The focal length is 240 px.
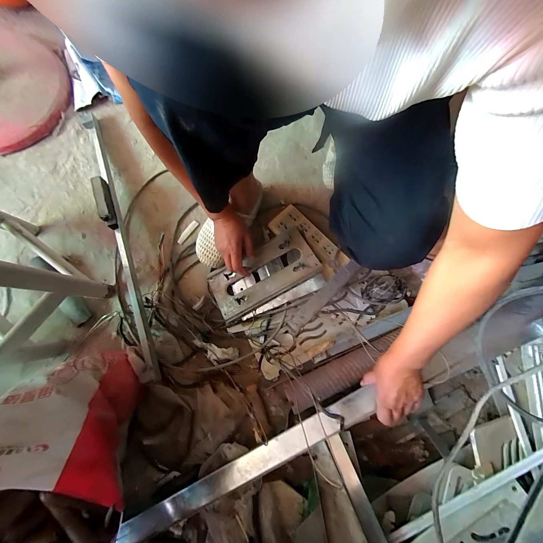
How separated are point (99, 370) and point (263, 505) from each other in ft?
1.345

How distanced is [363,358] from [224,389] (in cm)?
31.4

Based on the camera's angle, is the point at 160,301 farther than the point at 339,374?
Yes

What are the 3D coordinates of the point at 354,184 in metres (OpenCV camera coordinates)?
(0.136, -0.143, 0.394)

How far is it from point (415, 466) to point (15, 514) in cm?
66.9

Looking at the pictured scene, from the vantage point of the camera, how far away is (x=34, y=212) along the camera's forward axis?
2.080 ft

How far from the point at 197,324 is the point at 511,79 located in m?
0.576

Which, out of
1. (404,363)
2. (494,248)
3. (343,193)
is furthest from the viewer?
(343,193)

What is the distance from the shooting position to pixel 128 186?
0.674 meters

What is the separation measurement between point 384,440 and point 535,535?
23.1 cm

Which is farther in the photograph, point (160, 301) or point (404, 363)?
point (160, 301)

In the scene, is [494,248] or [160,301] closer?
[494,248]

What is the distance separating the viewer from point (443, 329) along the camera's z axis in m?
0.330

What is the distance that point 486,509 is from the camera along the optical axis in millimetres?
410

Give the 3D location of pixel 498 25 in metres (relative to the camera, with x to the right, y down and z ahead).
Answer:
(0.120, -0.131, 0.128)

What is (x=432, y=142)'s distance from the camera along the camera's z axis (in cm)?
32.4

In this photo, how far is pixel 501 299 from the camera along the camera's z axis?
281 mm

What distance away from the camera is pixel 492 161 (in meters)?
0.203

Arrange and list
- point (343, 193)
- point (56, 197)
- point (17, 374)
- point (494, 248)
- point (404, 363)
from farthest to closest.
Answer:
1. point (56, 197)
2. point (17, 374)
3. point (343, 193)
4. point (404, 363)
5. point (494, 248)

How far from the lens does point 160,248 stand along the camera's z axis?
1.971 feet

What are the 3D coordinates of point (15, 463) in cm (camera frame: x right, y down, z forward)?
(-30.3, 22.7, 28.6)

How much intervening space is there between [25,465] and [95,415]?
0.347 ft

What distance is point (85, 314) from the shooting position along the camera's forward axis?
22.22 inches
